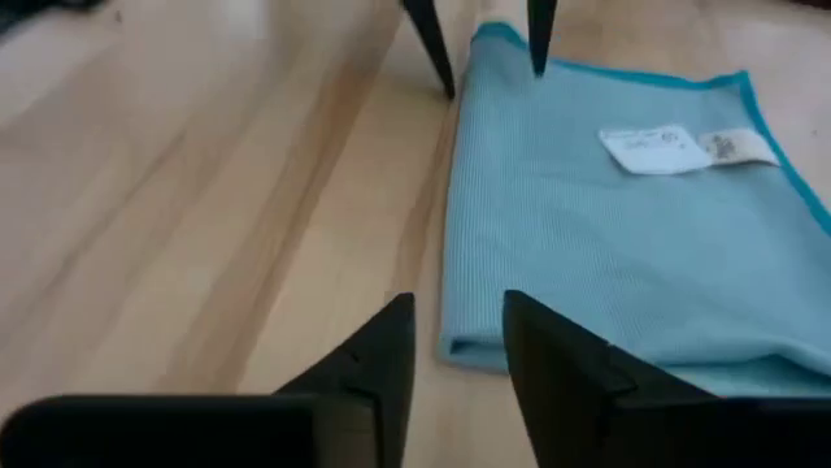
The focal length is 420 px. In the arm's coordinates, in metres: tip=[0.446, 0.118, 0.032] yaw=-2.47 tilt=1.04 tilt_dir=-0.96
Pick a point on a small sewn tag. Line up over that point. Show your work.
Small sewn tag: pixel (736, 144)
Going straight down, the gripper lands at: (436, 367)
Error right in the image ≈ 0.169 m
Error up in the image ≈ 0.130 m
Image right, in the arm's axes = (cos(yaw), sin(yaw)) = (cos(-2.47), sin(-2.47)) = (-0.783, -0.622)
Image up, in the arm's axes = (-sin(yaw), cos(yaw)) = (0.622, -0.783)
Move = error right × image right + error up × image up = 0.169 × (-0.783, -0.622) + 0.130 × (0.622, -0.783) = (-0.051, -0.207) m
New position = tip + move = (0.446, 0.118) + (-0.051, -0.207) = (0.395, -0.089) m
Length of the move = √((-0.051)² + (-0.207)²) = 0.213 m
Lined up already (within 0.02 m)? 0.213 ≥ 0.02, so no
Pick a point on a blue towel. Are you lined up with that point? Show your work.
Blue towel: pixel (679, 260)
Going straight down, the gripper lands at: (436, 367)
Error right in the image ≈ 0.109 m
Error up in the image ≈ 0.053 m
Image right, in the arm's axes = (cos(yaw), sin(yaw)) = (cos(-2.47), sin(-2.47)) = (-0.783, -0.622)
Image up, in the arm's axes = (-sin(yaw), cos(yaw)) = (0.622, -0.783)
Move = error right × image right + error up × image up = 0.109 × (-0.783, -0.622) + 0.053 × (0.622, -0.783) = (-0.052, -0.109) m
New position = tip + move = (0.446, 0.118) + (-0.052, -0.109) = (0.394, 0.009) m
Length of the move = √((-0.052)² + (-0.109)²) = 0.121 m
Lined up (within 0.02 m)? 0.121 ≥ 0.02, so no
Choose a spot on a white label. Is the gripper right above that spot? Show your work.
White label: pixel (658, 150)
Going straight down, the gripper lands at: (436, 367)
Error right in the image ≈ 0.125 m
Error up in the image ≈ 0.127 m
Image right, in the arm's axes = (cos(yaw), sin(yaw)) = (cos(-2.47), sin(-2.47)) = (-0.783, -0.622)
Image up, in the arm's axes = (-sin(yaw), cos(yaw)) = (0.622, -0.783)
Move = error right × image right + error up × image up = 0.125 × (-0.783, -0.622) + 0.127 × (0.622, -0.783) = (-0.019, -0.177) m
New position = tip + move = (0.446, 0.118) + (-0.019, -0.177) = (0.427, -0.059) m
Length of the move = √((-0.019)² + (-0.177)²) = 0.178 m
Lined up (within 0.02 m)? 0.178 ≥ 0.02, so no
